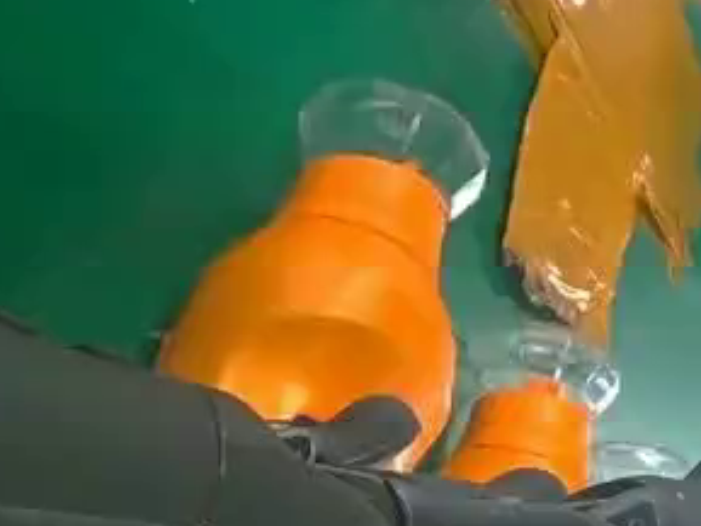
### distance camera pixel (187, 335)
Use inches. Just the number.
11.1

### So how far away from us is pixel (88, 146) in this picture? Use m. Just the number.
0.283

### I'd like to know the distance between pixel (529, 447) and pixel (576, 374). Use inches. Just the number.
1.6

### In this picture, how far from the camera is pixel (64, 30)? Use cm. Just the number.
27.6

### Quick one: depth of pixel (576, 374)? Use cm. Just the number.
41.2

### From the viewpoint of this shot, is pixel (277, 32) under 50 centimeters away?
Yes

